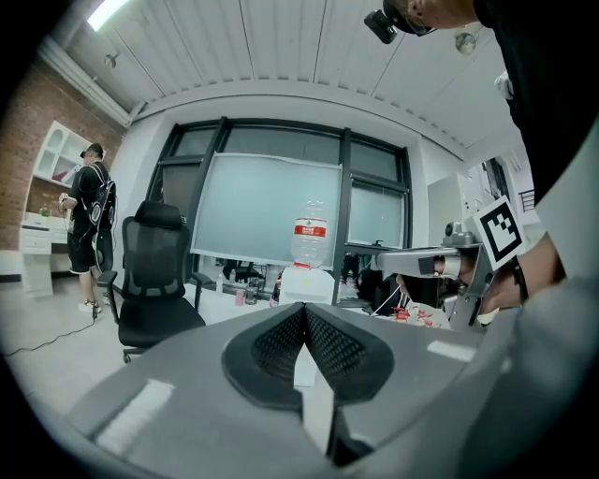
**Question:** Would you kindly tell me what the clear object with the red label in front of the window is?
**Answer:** It is a large plastic water bottle.

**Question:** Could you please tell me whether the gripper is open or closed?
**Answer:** The gripper appears to be closed, with its finger tips touching.

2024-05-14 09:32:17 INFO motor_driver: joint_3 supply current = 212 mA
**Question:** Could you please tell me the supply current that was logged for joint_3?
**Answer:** The logged supply current for joint_3 was 212 mA.

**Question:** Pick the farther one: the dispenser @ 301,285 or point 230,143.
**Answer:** point 230,143

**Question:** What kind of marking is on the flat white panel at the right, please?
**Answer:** A black-and-white square fiducial marker

